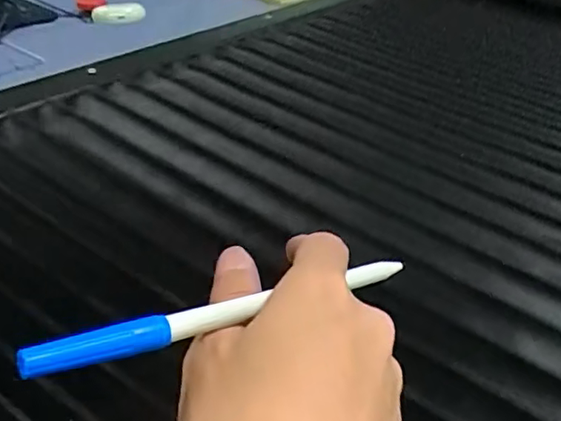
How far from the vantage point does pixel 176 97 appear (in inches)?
20.23

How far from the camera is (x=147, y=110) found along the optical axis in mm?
491

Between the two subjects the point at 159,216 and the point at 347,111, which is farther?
the point at 347,111

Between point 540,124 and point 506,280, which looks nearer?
point 506,280

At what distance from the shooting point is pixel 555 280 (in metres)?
0.384

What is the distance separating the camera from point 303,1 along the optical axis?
82.9 centimetres

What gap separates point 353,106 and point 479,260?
0.667 ft

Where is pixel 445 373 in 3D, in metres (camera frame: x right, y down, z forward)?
(0.080, 0.079, 0.286)

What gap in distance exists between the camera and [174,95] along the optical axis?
0.515 meters

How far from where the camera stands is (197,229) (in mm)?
394

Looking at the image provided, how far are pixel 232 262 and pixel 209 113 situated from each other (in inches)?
10.66

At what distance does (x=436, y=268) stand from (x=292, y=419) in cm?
21.2

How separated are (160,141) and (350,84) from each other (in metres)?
0.203

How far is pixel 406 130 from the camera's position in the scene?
20.28 inches

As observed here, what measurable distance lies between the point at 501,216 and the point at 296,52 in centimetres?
31.0

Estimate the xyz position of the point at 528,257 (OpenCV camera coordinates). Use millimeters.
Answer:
(167, 32, 397)

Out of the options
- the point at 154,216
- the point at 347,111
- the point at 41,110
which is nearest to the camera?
the point at 154,216

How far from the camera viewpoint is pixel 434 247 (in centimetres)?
38.2

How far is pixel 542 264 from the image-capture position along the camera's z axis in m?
0.394

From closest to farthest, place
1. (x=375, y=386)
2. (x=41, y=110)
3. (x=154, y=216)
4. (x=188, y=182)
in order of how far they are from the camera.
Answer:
(x=375, y=386)
(x=154, y=216)
(x=188, y=182)
(x=41, y=110)

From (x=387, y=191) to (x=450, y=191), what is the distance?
54 mm

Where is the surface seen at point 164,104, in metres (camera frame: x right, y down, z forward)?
(-0.099, -0.090, 0.502)

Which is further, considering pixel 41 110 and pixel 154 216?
pixel 41 110
